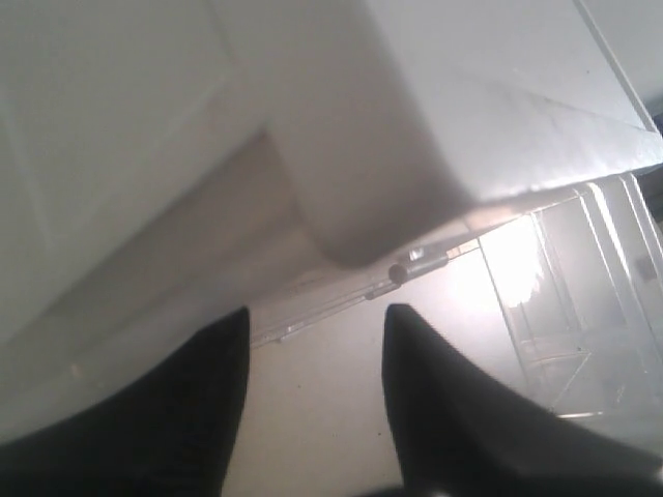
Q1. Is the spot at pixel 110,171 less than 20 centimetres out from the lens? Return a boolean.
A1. true

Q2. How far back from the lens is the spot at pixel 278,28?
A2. approximately 6.4 centimetres

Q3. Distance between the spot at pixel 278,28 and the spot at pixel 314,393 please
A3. approximately 32.1 centimetres

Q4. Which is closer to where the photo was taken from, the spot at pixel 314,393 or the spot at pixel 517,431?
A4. the spot at pixel 517,431

